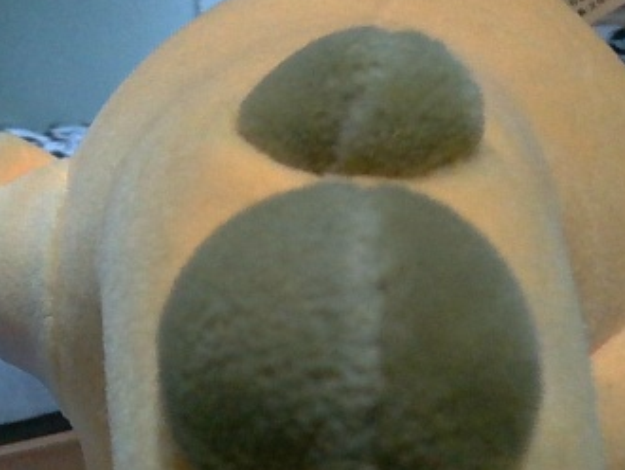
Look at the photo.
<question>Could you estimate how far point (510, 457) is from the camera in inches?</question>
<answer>Around 2.9 in.</answer>
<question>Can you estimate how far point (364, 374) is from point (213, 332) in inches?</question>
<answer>About 0.6 in apart.</answer>
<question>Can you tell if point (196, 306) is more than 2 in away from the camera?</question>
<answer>Yes</answer>
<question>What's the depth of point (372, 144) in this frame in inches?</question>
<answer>Somewhere near 3.0 in.</answer>
